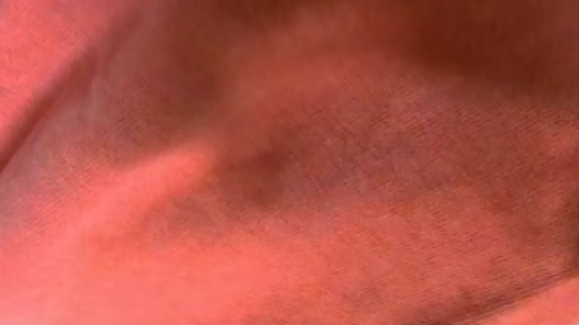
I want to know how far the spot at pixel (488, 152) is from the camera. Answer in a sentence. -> The distance between the lens and the spot at pixel (488, 152) is 0.113 metres.
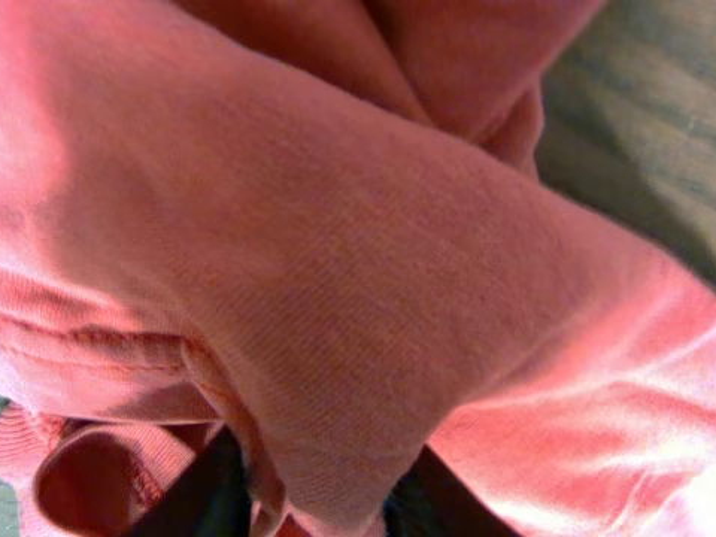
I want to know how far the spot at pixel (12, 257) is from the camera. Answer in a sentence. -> The distance between the lens and the spot at pixel (12, 257) is 0.081 metres.
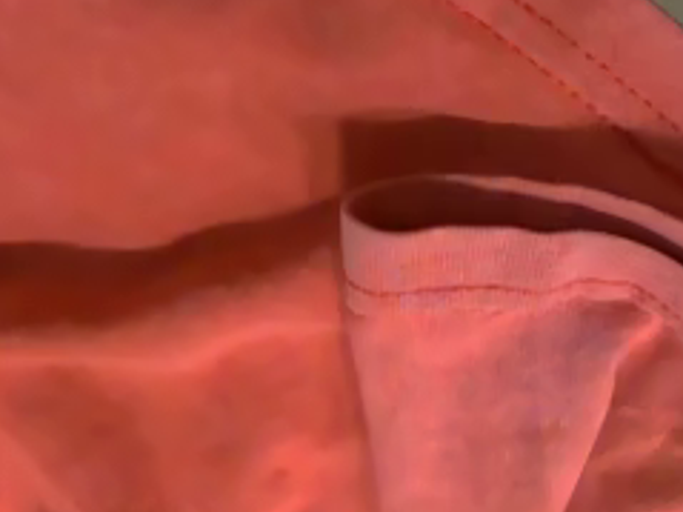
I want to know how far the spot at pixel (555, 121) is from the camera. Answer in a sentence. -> The distance between the lens and the spot at pixel (555, 121) is 0.150 metres.
